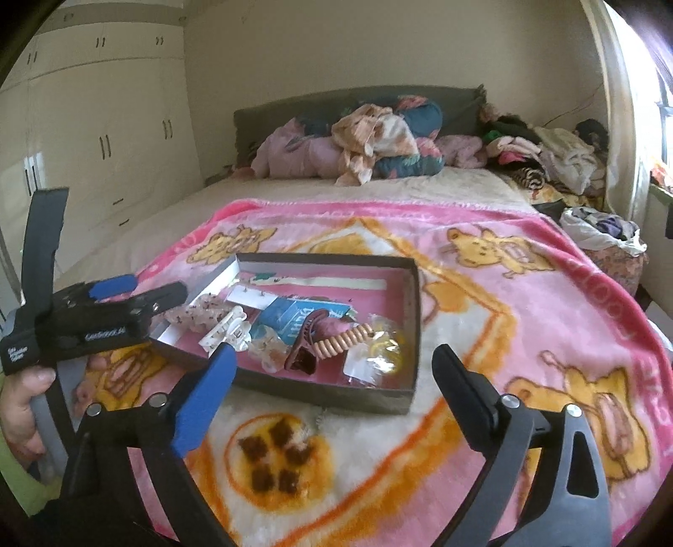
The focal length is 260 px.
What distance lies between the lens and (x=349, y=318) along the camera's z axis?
0.262 meters

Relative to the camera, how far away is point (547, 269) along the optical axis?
0.338 metres

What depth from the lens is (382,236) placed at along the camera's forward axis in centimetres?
52.3

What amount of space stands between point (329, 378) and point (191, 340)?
19.0cm

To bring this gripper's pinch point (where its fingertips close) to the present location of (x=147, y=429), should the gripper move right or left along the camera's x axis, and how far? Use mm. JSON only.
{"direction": "left", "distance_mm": 58}

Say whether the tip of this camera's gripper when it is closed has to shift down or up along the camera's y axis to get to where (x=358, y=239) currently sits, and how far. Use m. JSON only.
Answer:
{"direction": "up", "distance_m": 0.110}

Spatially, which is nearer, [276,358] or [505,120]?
[276,358]

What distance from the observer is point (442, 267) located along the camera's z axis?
395mm

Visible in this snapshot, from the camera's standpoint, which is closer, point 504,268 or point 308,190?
point 504,268

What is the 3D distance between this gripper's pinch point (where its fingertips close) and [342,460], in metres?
0.112

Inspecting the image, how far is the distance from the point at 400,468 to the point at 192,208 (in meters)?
1.283

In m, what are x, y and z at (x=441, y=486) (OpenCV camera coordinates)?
(0.078, 0.153, 0.129)

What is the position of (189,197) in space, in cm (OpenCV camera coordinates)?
(-89.7, -49.0, 137.8)

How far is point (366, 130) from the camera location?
1.029 metres

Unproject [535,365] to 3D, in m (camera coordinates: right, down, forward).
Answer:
(0.214, 0.093, 0.199)

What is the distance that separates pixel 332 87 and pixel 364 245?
202.1 centimetres

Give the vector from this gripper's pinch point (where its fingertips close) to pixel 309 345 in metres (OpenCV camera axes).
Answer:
(-0.023, 0.026, 0.101)

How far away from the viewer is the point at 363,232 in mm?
539

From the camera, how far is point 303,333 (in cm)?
23.7

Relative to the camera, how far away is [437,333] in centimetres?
27.3

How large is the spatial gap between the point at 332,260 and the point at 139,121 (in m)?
2.673

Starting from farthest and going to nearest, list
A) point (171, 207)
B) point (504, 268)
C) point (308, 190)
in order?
point (171, 207) > point (308, 190) > point (504, 268)

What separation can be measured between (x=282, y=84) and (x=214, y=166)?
1182mm

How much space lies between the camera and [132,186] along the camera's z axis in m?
1.743

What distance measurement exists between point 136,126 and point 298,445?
2819 mm

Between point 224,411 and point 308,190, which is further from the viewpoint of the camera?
point 308,190

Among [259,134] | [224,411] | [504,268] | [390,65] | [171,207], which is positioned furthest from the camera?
[259,134]
